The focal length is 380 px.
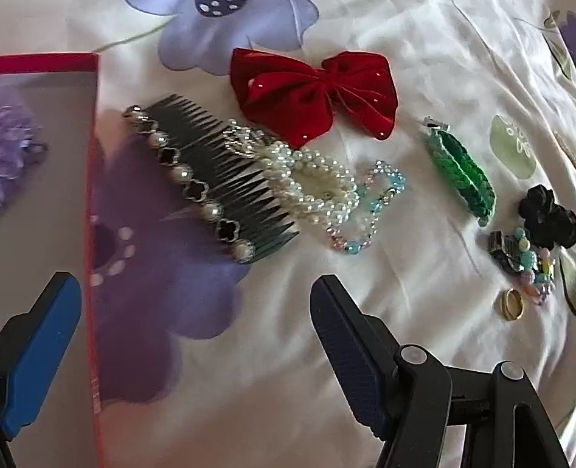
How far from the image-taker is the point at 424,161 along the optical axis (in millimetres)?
259

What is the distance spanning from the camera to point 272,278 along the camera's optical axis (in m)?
0.191

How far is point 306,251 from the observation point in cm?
20.3

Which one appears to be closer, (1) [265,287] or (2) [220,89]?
(1) [265,287]

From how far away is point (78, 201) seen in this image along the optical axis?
166 millimetres

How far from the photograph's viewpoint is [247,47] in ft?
0.831

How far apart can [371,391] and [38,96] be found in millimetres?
222

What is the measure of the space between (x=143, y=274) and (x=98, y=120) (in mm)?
102

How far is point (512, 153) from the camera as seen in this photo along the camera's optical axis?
296 millimetres

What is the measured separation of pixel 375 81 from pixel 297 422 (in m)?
0.230

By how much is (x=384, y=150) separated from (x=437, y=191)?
4.9 centimetres

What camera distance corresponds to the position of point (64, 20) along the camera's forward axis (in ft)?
0.642

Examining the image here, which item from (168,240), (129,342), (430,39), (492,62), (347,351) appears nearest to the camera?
(347,351)

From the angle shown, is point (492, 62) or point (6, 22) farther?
point (492, 62)

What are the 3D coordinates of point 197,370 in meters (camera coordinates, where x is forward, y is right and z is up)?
(0.163, -0.039, -0.065)

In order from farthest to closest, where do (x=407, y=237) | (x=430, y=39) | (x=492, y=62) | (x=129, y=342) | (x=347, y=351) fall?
(x=492, y=62), (x=430, y=39), (x=407, y=237), (x=129, y=342), (x=347, y=351)

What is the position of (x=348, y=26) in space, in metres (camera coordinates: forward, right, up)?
(0.284, 0.061, 0.172)

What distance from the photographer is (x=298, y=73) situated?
0.777 ft

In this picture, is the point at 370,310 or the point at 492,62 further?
the point at 492,62

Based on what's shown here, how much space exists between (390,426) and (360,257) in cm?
14.7

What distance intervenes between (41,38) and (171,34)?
0.098 metres

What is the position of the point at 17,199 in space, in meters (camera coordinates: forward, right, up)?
(0.155, -0.137, 0.014)

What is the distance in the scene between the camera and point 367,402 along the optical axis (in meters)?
0.080
